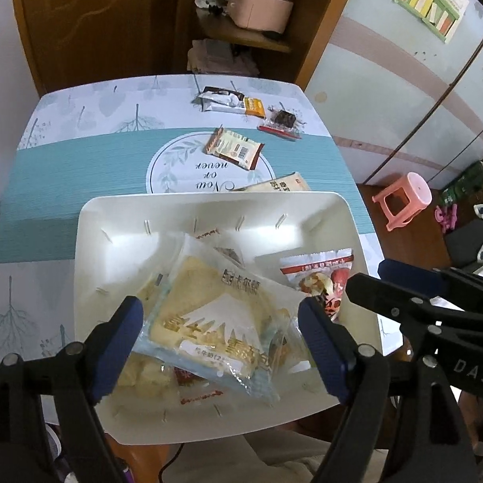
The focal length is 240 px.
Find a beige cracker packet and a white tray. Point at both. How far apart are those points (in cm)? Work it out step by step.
Beige cracker packet: pixel (226, 144), depth ≈ 38.1 cm
White tray: pixel (119, 244), depth ≈ 29.9 cm
Difference in the image plane ≈ 21.6 cm
Depth difference = 38.1 - 29.9 = 8.2 cm
Total distance = √(difference in the image plane² + depth difference²) = √(21.6² + 8.2²) = 23.1 cm
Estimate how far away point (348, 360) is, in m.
0.067
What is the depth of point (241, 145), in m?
0.385
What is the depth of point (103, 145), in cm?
36.3
